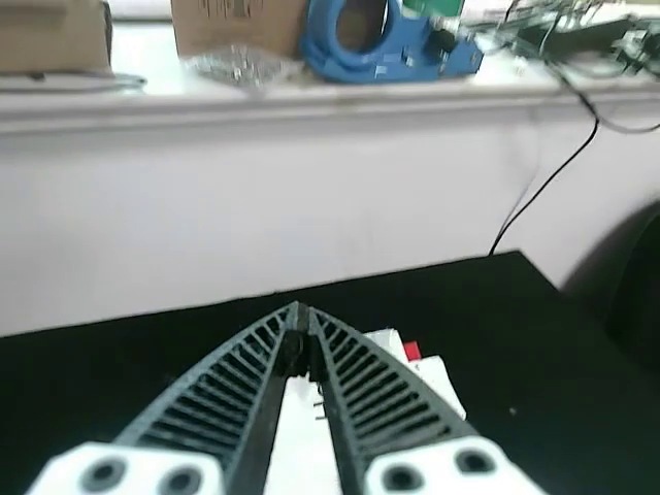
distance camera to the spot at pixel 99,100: 378 millimetres
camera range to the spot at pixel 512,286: 630 millimetres
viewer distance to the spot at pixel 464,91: 462 millimetres
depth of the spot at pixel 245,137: 446 millimetres
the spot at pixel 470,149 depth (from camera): 525 millimetres
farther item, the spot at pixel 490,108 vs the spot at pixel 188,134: the spot at pixel 490,108
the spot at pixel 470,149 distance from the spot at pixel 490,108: 47 millimetres
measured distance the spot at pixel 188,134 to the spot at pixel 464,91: 270 millimetres
